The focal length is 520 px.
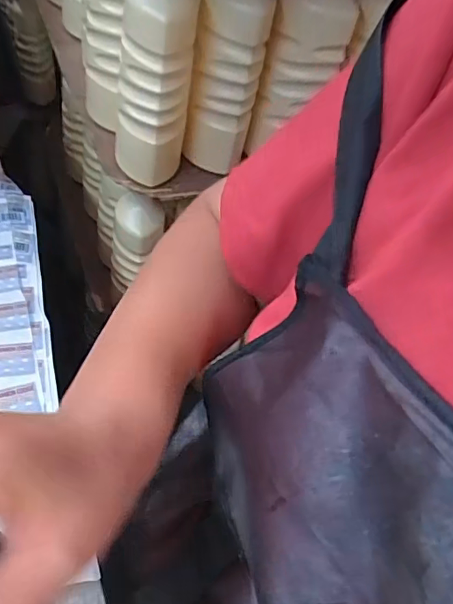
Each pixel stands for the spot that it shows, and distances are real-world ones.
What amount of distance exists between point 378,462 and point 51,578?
131mm

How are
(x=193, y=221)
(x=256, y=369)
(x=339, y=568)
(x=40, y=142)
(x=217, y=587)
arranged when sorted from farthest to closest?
1. (x=40, y=142)
2. (x=193, y=221)
3. (x=217, y=587)
4. (x=256, y=369)
5. (x=339, y=568)

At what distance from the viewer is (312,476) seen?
0.712 feet

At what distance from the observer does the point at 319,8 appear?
0.546 metres

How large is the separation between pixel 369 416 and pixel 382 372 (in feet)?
0.059

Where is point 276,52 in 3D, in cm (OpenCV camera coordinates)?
(4.5, -24.6, 56.6)

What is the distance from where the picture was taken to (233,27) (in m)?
0.509

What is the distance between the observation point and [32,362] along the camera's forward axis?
1.370 feet

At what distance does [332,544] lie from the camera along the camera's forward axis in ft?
0.679

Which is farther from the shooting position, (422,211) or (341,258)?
(341,258)

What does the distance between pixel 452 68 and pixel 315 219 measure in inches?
3.63

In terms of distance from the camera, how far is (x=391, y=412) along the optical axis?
206 millimetres

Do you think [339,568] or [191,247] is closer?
[339,568]

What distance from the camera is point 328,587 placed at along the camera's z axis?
205mm

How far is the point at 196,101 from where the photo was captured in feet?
1.912

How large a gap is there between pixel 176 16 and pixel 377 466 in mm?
424

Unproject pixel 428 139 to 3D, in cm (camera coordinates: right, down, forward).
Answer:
(7.6, -6.0, 22.0)

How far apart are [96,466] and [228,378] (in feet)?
0.318

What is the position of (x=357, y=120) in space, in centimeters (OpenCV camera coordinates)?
(5.6, -7.8, 25.2)

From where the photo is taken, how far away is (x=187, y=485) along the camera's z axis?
0.369 meters

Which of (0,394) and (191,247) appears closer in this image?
(191,247)

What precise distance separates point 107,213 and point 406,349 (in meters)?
0.680

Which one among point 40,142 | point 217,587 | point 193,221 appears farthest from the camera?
point 40,142
